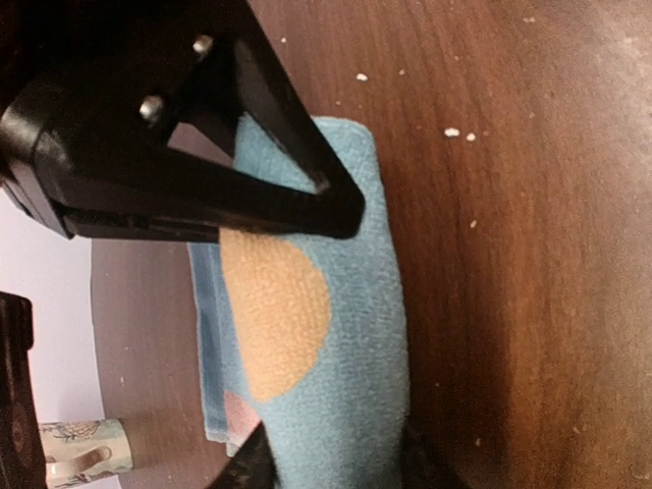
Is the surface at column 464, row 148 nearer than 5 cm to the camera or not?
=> no
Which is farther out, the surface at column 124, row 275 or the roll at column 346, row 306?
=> The surface at column 124, row 275 lies farther out.
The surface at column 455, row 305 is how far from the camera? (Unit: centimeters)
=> Depth: 10 cm.
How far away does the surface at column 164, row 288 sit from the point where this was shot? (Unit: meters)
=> Its depth is about 0.24 m.
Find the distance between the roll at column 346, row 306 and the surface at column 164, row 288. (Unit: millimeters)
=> Estimated: 209 mm.
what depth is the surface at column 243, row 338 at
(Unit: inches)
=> Looks like 3 in.
